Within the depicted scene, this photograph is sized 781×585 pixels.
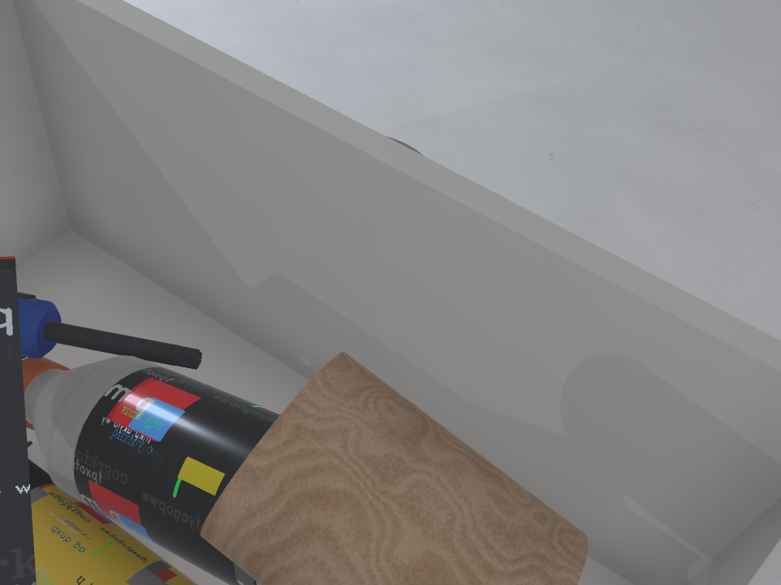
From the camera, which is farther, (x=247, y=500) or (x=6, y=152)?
(x=6, y=152)

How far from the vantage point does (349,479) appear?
0.650 feet

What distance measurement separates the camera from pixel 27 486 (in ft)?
0.755

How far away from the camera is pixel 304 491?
19.7 centimetres

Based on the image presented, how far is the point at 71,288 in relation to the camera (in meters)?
0.454

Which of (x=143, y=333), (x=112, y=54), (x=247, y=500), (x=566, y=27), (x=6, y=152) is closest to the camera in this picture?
(x=247, y=500)

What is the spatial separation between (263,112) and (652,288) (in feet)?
0.523

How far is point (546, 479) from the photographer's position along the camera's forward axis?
1.219 feet

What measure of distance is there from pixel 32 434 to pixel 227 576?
17.2cm

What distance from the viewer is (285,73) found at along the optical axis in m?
0.605

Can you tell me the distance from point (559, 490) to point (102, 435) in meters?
0.198

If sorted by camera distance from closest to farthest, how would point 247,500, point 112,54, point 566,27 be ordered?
point 247,500 < point 112,54 < point 566,27

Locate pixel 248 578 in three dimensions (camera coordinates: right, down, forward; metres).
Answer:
(-0.046, 0.093, 0.266)

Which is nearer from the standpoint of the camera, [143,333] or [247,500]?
[247,500]

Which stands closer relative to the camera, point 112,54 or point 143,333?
point 112,54

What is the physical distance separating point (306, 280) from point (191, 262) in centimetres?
8.1

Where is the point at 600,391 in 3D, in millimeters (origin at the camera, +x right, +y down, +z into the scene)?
(80, 38, 314)

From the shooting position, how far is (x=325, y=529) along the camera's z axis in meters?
0.196

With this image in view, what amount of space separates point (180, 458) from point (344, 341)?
0.126 metres

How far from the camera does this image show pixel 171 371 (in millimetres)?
329

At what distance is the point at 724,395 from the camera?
0.281 meters

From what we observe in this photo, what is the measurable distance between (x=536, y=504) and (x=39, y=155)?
0.333 meters

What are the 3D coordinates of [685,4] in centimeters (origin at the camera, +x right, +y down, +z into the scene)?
(26.4, -25.9, 74.0)
